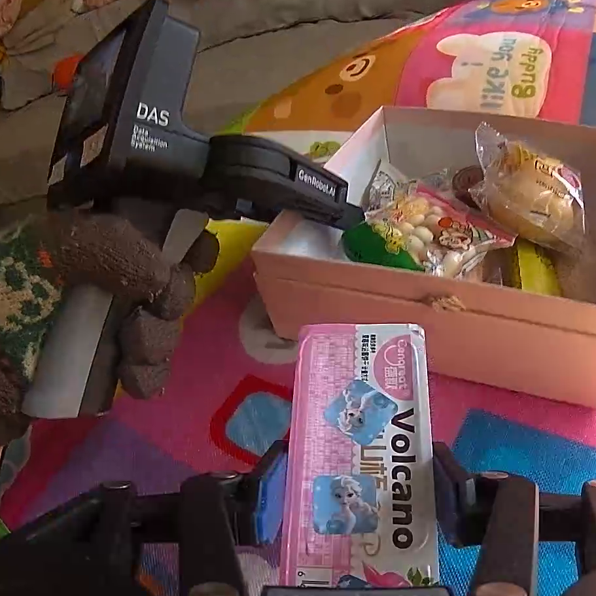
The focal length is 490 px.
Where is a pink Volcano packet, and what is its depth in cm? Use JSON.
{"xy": [359, 525], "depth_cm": 11.6}
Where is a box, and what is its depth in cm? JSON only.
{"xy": [566, 347], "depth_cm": 21.3}
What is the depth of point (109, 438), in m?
0.268
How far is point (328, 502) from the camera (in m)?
0.119
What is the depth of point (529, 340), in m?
0.219
